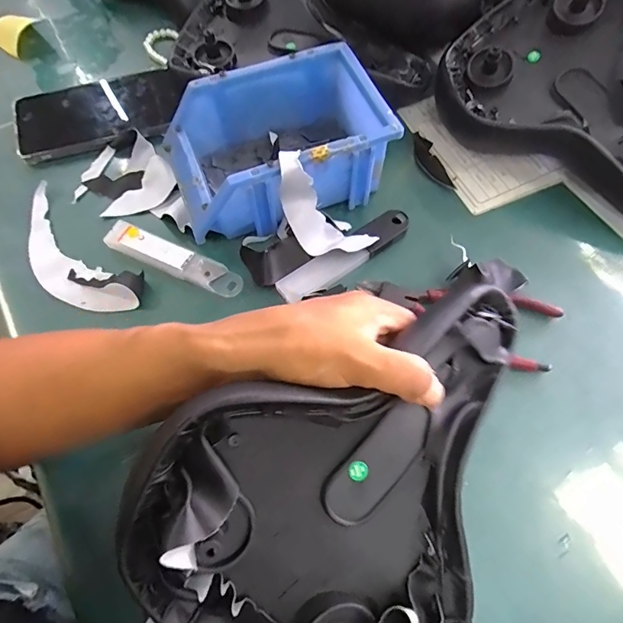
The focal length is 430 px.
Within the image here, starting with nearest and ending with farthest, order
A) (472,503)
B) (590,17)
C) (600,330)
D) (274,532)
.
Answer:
(274,532) < (472,503) < (600,330) < (590,17)

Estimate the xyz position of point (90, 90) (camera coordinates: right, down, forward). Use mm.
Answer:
(-229, -229, 441)

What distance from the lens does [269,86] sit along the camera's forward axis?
0.38m

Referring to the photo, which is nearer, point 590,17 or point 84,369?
point 84,369

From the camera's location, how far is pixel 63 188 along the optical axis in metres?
0.41

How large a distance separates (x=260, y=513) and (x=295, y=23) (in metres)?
0.47

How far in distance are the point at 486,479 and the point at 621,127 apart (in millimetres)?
311

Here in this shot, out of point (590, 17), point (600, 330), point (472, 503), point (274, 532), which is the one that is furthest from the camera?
point (590, 17)

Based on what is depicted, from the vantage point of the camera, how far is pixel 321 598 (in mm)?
222

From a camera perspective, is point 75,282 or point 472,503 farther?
point 75,282

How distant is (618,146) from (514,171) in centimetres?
8.1

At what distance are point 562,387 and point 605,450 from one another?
0.05 meters

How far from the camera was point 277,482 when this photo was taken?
221mm

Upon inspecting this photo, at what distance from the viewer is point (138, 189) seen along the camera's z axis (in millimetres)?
399

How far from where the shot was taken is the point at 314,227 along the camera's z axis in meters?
0.36

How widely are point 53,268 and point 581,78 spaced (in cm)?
48.6

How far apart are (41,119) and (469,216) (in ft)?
1.43

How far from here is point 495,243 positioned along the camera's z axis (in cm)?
37.1

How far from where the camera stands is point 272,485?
0.22 meters

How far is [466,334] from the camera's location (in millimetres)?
244

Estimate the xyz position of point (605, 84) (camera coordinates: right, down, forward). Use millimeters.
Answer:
(250, -193, 362)

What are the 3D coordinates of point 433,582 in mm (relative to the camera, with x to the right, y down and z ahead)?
(64, 141, 222)

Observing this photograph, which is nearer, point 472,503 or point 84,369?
point 84,369
